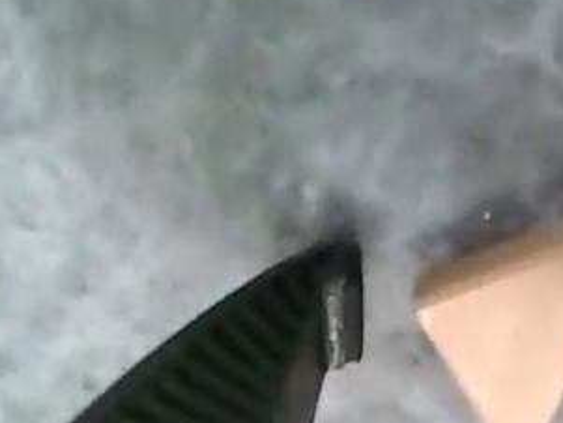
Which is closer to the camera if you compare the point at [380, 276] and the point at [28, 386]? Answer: point at [380, 276]
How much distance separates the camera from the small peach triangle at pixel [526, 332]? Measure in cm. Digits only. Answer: 11.3
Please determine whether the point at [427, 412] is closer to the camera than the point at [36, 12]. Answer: No.
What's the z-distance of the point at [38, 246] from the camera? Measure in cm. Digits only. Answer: 13.1
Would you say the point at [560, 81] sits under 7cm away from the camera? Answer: No.
